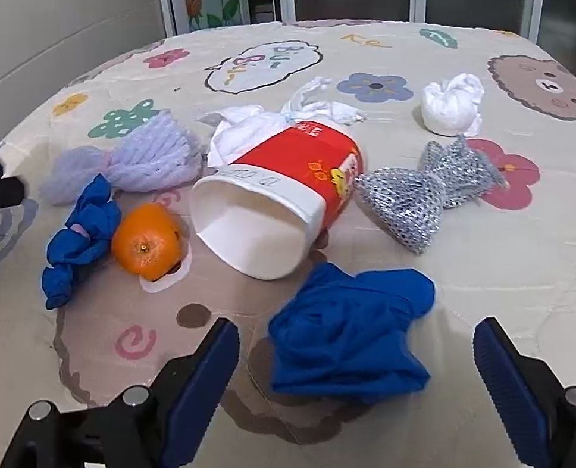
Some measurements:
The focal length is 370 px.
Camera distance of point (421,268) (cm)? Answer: 17.9cm
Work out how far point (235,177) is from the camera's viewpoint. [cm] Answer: 15.9cm
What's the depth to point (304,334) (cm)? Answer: 12.2cm
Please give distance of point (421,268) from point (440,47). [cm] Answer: 42.4cm
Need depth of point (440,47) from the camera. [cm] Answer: 45.0cm
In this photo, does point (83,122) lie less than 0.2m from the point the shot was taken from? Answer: no
